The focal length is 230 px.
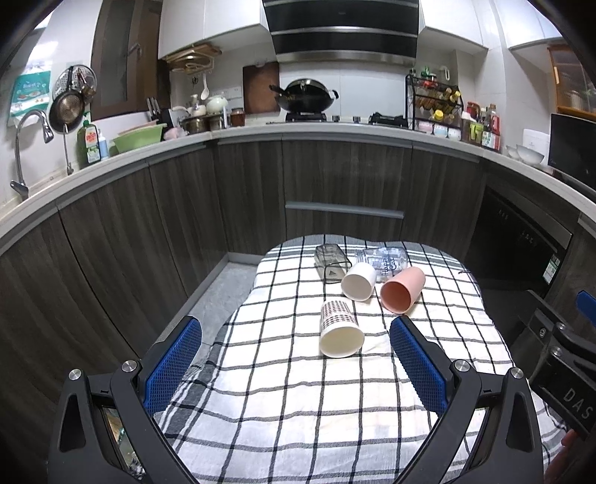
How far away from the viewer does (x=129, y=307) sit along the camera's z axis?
2.138 ft

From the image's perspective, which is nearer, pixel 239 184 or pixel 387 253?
pixel 387 253

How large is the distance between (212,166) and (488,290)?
145.7 centimetres

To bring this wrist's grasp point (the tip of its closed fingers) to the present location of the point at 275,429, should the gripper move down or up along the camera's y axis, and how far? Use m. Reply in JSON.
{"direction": "down", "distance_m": 0.206}

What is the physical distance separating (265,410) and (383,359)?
0.678 feet

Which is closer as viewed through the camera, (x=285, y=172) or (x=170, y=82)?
(x=285, y=172)

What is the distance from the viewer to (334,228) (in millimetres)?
1128

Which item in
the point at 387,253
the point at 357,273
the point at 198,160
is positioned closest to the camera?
the point at 357,273

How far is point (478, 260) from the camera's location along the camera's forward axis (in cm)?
83.2

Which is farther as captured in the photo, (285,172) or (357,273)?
(285,172)

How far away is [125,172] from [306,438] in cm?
84.8

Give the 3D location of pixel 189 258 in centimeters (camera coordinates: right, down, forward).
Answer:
(-50.6, 2.5, 101.2)

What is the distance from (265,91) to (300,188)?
0.859 metres

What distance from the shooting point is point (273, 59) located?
1.135 metres

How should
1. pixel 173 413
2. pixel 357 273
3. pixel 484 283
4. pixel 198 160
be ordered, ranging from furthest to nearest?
pixel 198 160 > pixel 484 283 > pixel 357 273 > pixel 173 413

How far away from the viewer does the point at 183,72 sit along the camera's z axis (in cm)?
108.3

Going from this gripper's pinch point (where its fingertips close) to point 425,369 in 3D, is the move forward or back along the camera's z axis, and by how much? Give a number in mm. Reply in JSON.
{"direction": "back", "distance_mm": 61}

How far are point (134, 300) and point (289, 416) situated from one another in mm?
720

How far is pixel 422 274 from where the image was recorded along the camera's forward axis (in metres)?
0.448

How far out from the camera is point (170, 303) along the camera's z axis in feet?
2.922

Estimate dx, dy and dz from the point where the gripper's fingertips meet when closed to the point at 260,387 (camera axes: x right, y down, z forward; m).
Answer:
(-0.054, 0.171, 0.175)

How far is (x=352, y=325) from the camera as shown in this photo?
324 mm

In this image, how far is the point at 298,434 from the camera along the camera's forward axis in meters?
0.237

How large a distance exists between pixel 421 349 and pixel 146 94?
177.3 centimetres

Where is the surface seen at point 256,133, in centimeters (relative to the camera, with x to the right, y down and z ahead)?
(-18.0, -55.3, 94.3)

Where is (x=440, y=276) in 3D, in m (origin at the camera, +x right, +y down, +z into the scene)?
(0.379, 0.062, 0.511)

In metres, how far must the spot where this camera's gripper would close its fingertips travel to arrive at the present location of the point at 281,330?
0.297
